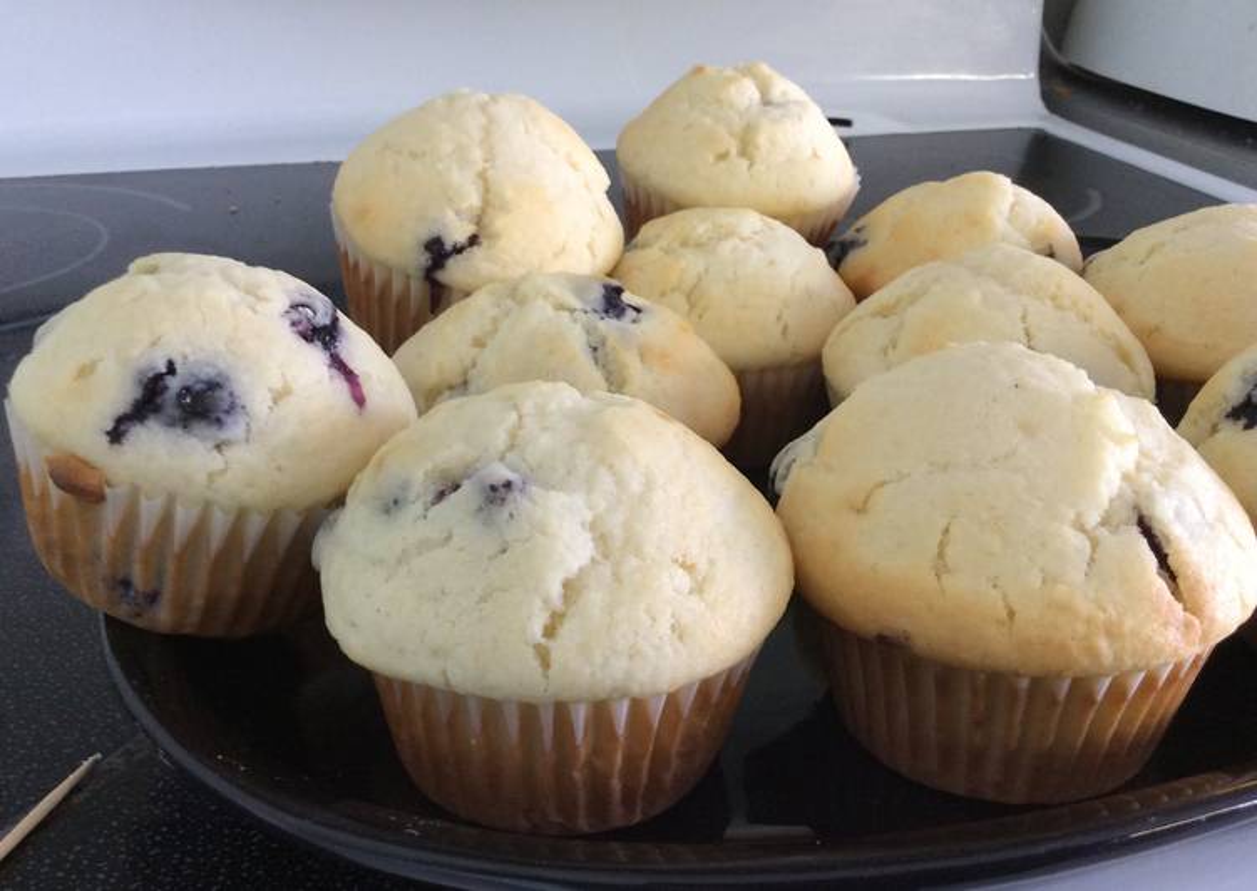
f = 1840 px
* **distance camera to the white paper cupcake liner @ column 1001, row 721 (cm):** 29.4
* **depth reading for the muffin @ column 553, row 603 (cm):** 27.6
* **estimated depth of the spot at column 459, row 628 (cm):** 27.5
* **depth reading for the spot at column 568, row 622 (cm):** 27.4
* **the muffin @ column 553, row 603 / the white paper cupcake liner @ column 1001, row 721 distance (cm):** 7.6
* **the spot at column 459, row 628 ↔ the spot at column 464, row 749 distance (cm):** 2.1
